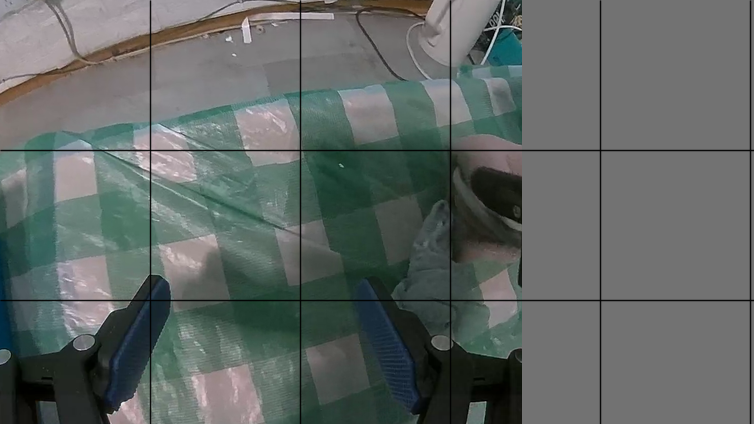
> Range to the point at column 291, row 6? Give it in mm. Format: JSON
{"result_mm": 636}
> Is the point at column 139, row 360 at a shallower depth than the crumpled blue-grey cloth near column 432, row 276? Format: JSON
{"result": true}
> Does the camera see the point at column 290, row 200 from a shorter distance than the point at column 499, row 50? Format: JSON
{"result": true}
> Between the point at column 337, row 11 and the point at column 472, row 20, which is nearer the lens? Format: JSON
{"result": "point at column 472, row 20"}
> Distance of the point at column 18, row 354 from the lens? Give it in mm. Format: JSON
{"result_mm": 142}
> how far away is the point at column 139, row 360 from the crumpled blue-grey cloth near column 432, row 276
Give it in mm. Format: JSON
{"result_mm": 131}
